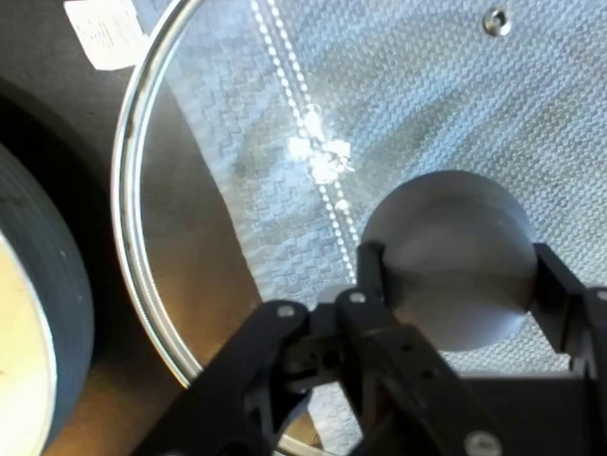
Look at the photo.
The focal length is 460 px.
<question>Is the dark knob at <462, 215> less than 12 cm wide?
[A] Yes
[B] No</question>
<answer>A</answer>
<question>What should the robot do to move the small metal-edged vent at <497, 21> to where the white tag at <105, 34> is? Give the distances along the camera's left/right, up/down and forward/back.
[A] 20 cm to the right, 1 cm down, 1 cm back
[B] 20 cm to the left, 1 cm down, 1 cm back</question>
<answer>B</answer>
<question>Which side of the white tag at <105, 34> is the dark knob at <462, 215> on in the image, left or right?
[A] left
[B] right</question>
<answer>B</answer>
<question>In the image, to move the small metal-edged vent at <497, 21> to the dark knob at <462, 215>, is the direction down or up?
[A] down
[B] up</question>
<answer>A</answer>
